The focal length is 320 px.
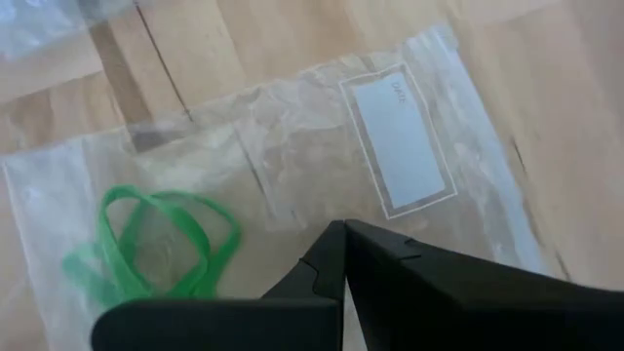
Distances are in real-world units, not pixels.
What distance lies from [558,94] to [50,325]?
0.202 metres

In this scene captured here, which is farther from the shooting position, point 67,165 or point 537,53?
point 537,53

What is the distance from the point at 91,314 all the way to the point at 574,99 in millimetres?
195

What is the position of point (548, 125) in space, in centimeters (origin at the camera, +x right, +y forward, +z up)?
(9.3, 12.4, 2.1)

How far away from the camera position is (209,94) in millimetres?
110

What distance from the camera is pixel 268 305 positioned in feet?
0.117

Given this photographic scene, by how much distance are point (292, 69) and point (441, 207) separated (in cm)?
7.5

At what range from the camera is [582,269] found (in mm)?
123

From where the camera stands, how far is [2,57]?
4.08 inches

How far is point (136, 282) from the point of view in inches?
4.13

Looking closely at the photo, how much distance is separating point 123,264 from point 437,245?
10.9 centimetres

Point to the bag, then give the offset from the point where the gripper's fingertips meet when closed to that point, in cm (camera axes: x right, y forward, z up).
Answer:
[292, 166], offset (-1.8, 0.3, 2.2)

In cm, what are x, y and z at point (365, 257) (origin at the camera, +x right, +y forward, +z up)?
(1.2, 7.6, -1.9)

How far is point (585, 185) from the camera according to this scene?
4.90 inches

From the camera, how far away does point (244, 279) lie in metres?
0.109

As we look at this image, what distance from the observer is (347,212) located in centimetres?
11.4

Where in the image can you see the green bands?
(151, 244)
